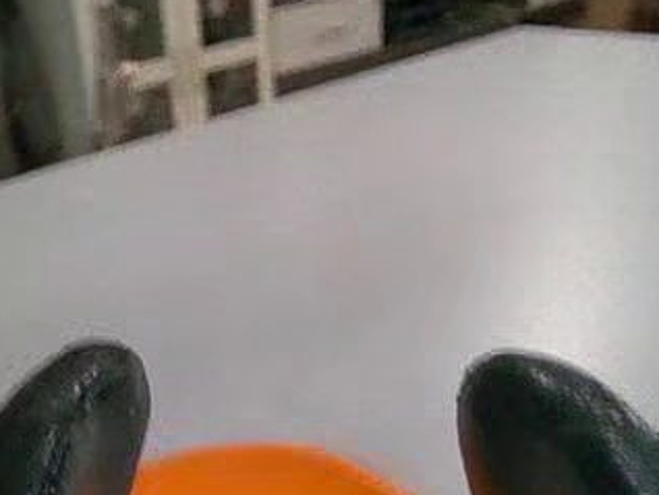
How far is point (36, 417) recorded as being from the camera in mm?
76

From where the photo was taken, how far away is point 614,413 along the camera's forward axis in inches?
3.30

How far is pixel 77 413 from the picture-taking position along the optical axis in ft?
0.258

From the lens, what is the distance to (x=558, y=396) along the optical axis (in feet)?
0.289
